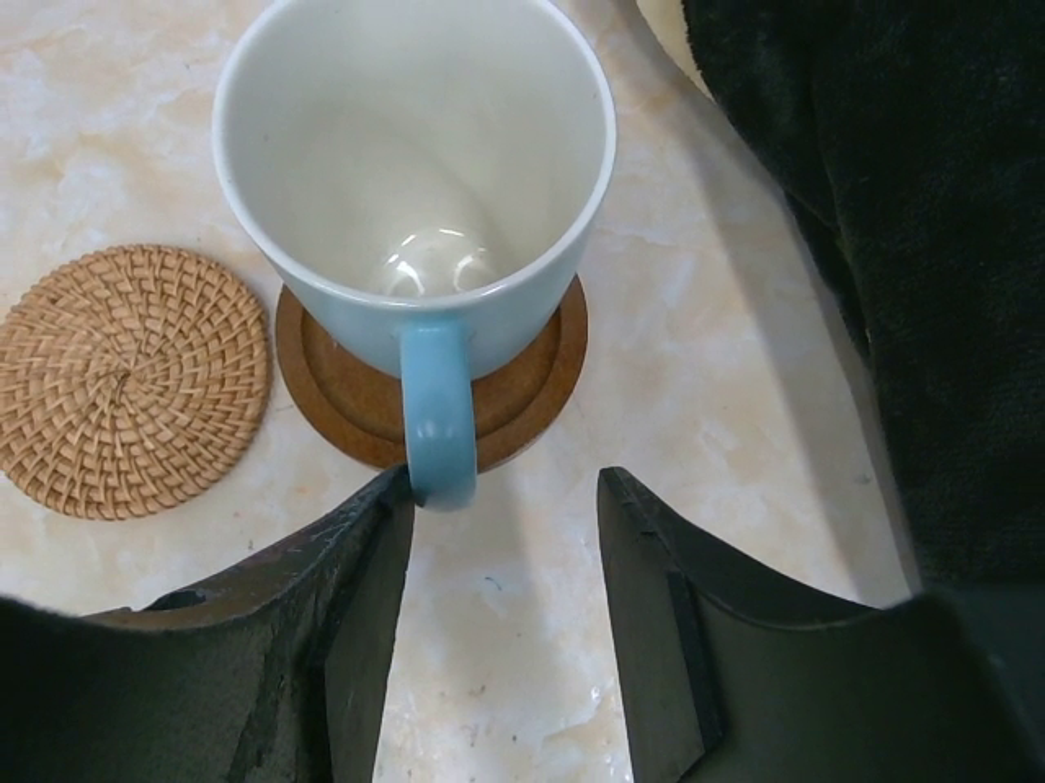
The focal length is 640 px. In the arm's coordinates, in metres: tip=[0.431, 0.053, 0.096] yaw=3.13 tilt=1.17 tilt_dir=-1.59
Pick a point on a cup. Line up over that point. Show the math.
Cup: at (415, 150)
Spot straight below the gripper: (503, 518)
Error right in the picture ≈ -0.027 m
Error up in the picture ≈ 0.095 m
Picture right, in the arm's axes = (cos(yaw), sin(yaw)) = (cos(3.13), sin(3.13)) = (-1.000, 0.012)
Picture up, in the arm's axes = (-sin(yaw), cos(yaw)) = (-0.012, -1.000)
Move = error right × picture right + error up × picture up = -0.027 × (-1.000, 0.012) + 0.095 × (-0.012, -1.000) = (0.026, -0.095) m
New position = tip + move = (0.431, 0.053) + (0.026, -0.095) = (0.457, -0.042) m
Distance to move = √(0.026² + (-0.095)²) = 0.098 m
Lined up already (within 0.02 m)? 0.098 ≥ 0.02, so no
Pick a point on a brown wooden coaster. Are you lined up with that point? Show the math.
Brown wooden coaster: at (350, 400)
Spot straight below the gripper: (503, 518)
Error right in the picture ≈ -0.052 m
Error up in the picture ≈ 0.037 m
Picture right, in the arm's axes = (cos(yaw), sin(yaw)) = (cos(3.13), sin(3.13)) = (-1.000, 0.012)
Picture up, in the arm's axes = (-sin(yaw), cos(yaw)) = (-0.012, -1.000)
Move = error right × picture right + error up × picture up = -0.052 × (-1.000, 0.012) + 0.037 × (-0.012, -1.000) = (0.052, -0.038) m
New position = tip + move = (0.431, 0.053) + (0.052, -0.038) = (0.483, 0.015) m
Distance to move = √(0.052² + (-0.038)²) = 0.064 m
Lined up (within 0.02 m)? 0.064 ≥ 0.02, so no
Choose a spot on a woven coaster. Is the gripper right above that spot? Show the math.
Woven coaster: at (136, 349)
Spot straight below the gripper: (503, 518)
Error right in the picture ≈ -0.129 m
Error up in the picture ≈ 0.055 m
Picture right, in the arm's axes = (cos(yaw), sin(yaw)) = (cos(3.13), sin(3.13)) = (-1.000, 0.012)
Picture up, in the arm's axes = (-sin(yaw), cos(yaw)) = (-0.012, -1.000)
Move = error right × picture right + error up × picture up = -0.129 × (-1.000, 0.012) + 0.055 × (-0.012, -1.000) = (0.128, -0.057) m
New position = tip + move = (0.431, 0.053) + (0.128, -0.057) = (0.559, -0.004) m
Distance to move = √(0.128² + (-0.057)²) = 0.140 m
Lined up (within 0.02 m)? 0.140 ≥ 0.02, so no
